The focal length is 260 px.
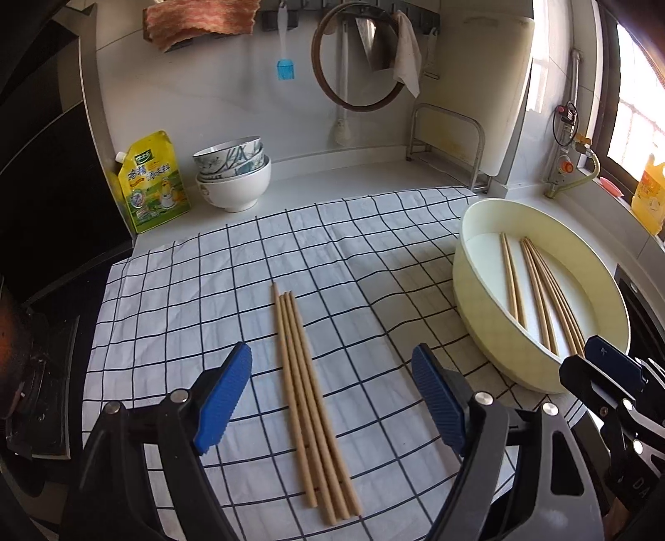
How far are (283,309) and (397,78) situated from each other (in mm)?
465

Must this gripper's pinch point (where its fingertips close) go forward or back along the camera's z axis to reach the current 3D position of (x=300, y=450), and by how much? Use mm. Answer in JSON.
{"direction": "forward", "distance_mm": 37}

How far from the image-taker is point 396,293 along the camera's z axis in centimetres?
28.0

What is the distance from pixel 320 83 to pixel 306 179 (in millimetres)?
207

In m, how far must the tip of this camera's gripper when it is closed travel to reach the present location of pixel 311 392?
0.099

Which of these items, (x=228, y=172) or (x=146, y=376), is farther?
(x=228, y=172)

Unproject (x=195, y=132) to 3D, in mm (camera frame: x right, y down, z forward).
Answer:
(-254, -273, 367)

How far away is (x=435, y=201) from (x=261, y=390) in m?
0.400

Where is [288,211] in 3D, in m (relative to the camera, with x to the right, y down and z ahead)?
(-0.066, -0.102, 0.374)

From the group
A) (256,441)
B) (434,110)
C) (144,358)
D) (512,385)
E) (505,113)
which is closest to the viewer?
(256,441)

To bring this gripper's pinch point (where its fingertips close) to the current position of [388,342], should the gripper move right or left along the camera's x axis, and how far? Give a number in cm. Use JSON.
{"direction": "right", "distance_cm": 5.6}

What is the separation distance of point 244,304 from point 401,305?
0.571 feet

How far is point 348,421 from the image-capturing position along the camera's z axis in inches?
7.43

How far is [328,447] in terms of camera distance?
6.77 inches

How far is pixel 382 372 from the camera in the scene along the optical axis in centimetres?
21.9

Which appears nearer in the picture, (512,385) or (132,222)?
(512,385)

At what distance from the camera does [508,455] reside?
5.65 inches

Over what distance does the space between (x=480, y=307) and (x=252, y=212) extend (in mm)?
371

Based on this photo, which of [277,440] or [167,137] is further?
[167,137]

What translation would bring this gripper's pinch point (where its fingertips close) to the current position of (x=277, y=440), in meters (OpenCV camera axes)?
(-0.045, 0.099, 0.046)

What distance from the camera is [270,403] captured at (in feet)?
0.654

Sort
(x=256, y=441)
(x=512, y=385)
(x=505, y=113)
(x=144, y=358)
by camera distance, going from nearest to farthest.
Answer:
1. (x=256, y=441)
2. (x=512, y=385)
3. (x=144, y=358)
4. (x=505, y=113)

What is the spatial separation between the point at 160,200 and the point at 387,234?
0.412 meters

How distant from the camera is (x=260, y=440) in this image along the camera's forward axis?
0.575 feet

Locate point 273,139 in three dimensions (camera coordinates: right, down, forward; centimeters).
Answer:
(-11.8, -28.2, 45.0)

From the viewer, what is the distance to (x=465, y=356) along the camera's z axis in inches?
8.84

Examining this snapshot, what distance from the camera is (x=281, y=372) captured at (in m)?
0.221
